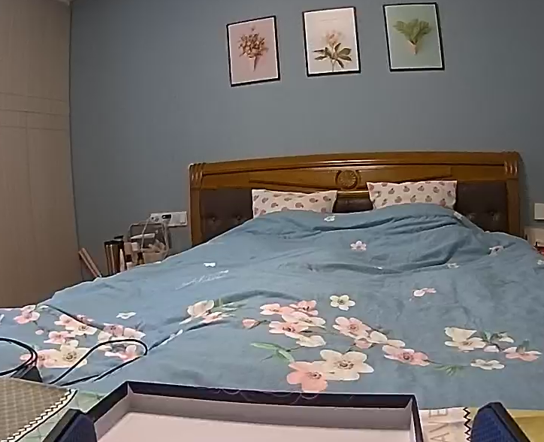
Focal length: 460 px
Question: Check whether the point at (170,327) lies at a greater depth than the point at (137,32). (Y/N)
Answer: N

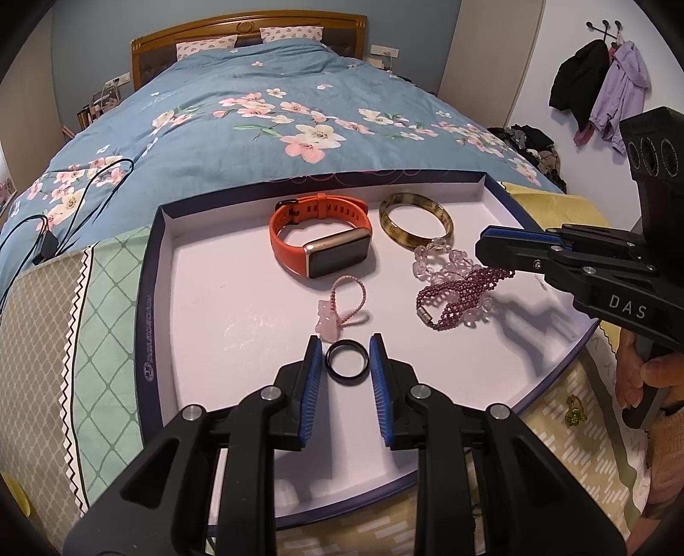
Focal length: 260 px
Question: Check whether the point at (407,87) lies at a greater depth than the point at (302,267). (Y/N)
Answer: Y

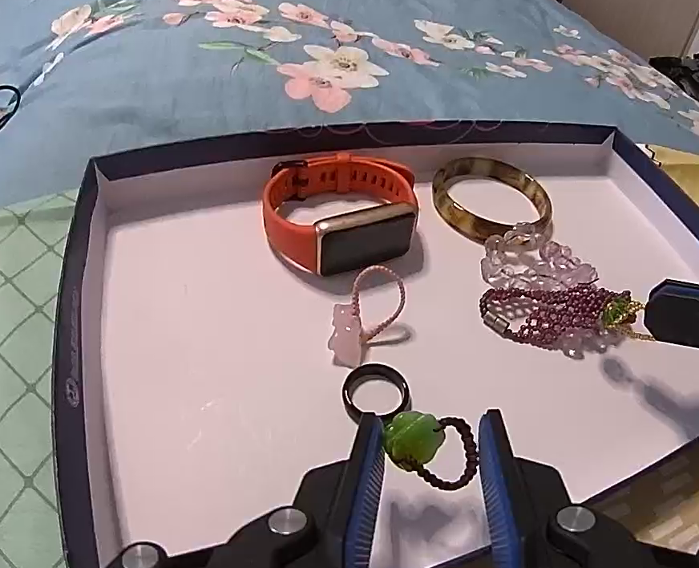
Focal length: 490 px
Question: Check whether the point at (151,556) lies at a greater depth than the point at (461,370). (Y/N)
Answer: N

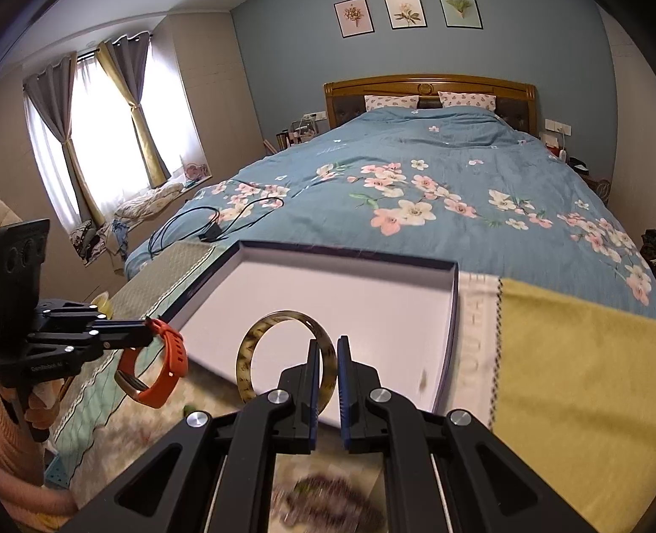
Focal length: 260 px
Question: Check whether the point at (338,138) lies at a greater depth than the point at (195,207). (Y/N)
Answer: Y

